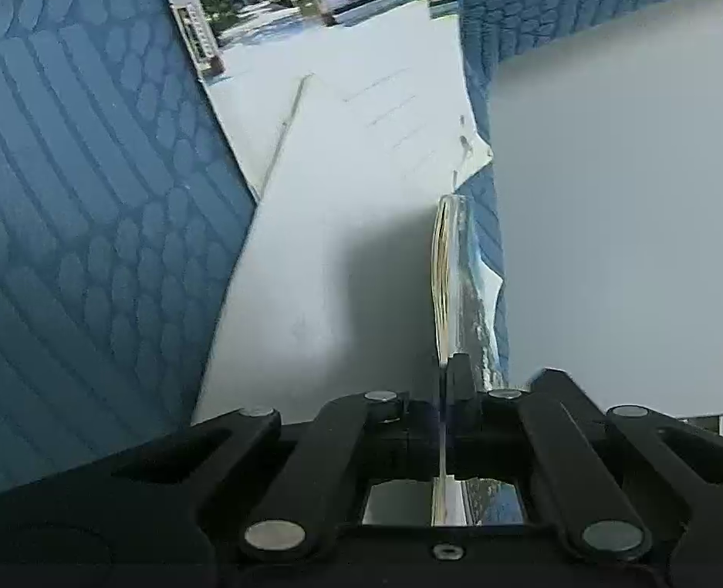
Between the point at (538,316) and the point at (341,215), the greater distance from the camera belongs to the point at (538,316).
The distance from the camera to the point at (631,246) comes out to 41 centimeters.
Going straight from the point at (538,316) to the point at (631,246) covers 10 centimeters.
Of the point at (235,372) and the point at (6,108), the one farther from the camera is the point at (235,372).
